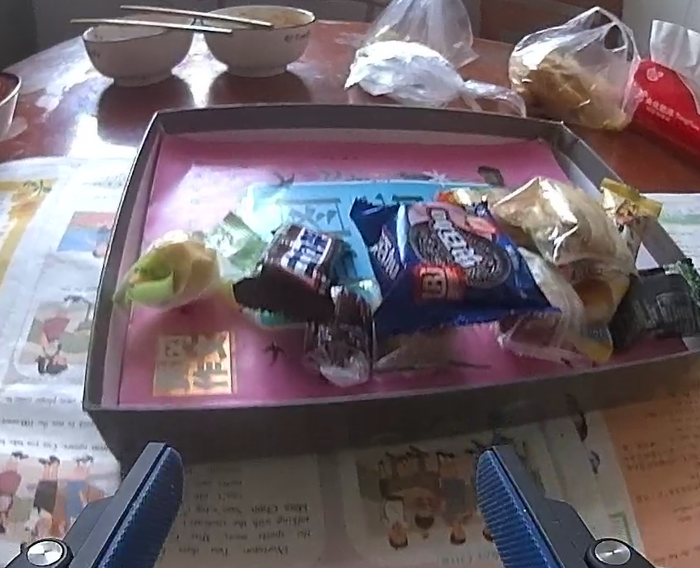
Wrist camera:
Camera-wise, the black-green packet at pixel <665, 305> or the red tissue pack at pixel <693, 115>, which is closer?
black-green packet

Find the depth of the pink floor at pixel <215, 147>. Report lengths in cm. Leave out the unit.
31.7

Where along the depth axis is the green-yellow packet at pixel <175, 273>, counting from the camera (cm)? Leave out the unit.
19.8

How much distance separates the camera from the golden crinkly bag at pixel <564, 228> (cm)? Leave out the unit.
20.8

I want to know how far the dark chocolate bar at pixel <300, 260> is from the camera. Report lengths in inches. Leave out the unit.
7.8

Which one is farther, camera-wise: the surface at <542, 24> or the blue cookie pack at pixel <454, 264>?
surface at <542, 24>

